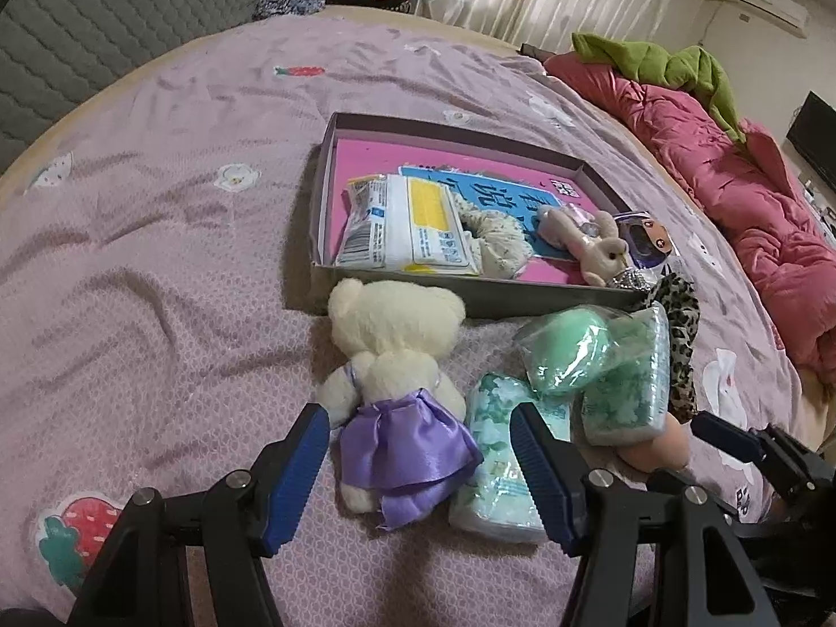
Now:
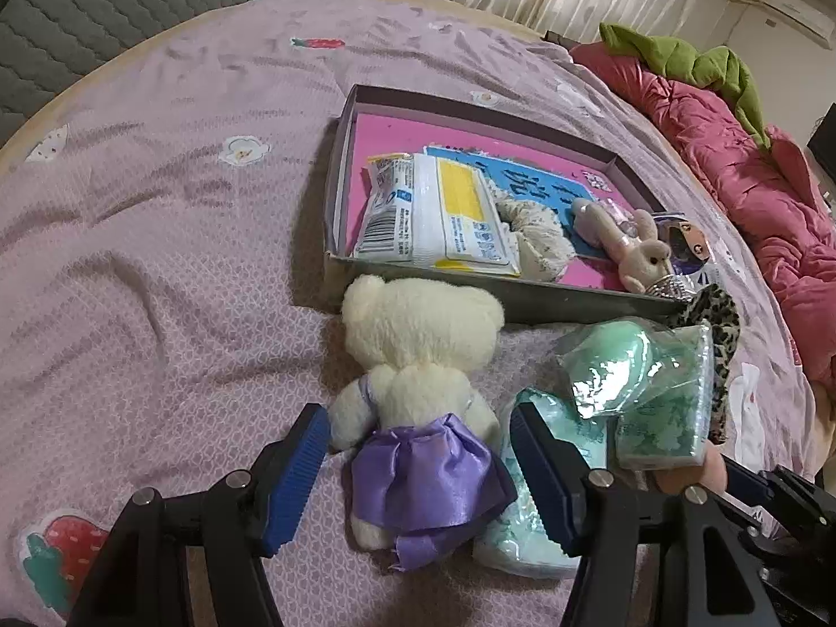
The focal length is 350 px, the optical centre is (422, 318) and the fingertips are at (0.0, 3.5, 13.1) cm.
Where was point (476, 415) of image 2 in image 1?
[444, 392]
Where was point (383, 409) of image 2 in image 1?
[365, 387]
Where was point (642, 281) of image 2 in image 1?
[600, 275]
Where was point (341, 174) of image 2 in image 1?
[323, 196]
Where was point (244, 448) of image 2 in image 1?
[246, 428]
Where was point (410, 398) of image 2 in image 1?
[388, 377]
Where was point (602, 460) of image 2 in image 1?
[567, 435]
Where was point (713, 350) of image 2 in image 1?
[669, 330]
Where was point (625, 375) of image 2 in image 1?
[580, 356]
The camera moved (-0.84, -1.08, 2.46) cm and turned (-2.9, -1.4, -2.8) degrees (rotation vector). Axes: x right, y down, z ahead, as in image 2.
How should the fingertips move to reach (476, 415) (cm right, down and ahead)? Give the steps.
Match in image 1: (444, 392)
Lens distortion: small
Without the rotation = (444, 392) rotated by (2.9, 1.4, 2.8) degrees = (449, 375)
Disparity in y = 375 - 415 = -40 px
Pixels from centre = 375 - 318 = 57 px
Depth = (focal length * move down - pixels from centre * move ahead) / disparity = (350 * (-1.08) - 57 * 2.46) / (-40) = (-378 - 140.22) / (-40) = -518.22 / (-40) = 13.0 cm
Right of the camera: about 2.1 cm
Down from the camera: about 3.7 cm
Offset = (right, down, depth) - fingertips = (2.1, 3.7, 13.0) - (0.0, 3.5, 13.1) = (2.1, 0.2, -0.1) cm
If I closed now, would that point be between the fingertips? maybe
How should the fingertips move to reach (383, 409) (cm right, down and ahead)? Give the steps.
Match in image 1: (365, 387)
Lens distortion: small
Without the rotation = (365, 387) rotated by (2.9, 1.4, 2.8) degrees = (371, 366)
Disparity in y = 366 - 409 = -43 px
Pixels from centre = 366 - 318 = 48 px
Depth = (focal length * move down - pixels from centre * move ahead) / disparity = (350 * (-1.08) - 48 * 2.46) / (-43) = (-378 - 118.08) / (-43) = -496.08 / (-43) = 11.5 cm
Right of the camera = (x - centre x) * depth / focal length = (383 - 422) * 11.5 / 350 = -1.3 cm
Down from the camera = (y - centre y) * depth / focal length = (409 - 318) * 11.5 / 350 = 3.0 cm
Offset = (right, down, depth) - fingertips = (-1.3, 3.0, 11.5) - (0.0, 3.5, 13.1) = (-1.3, -0.5, -1.6) cm
If I closed now, would that point be between the fingertips? yes
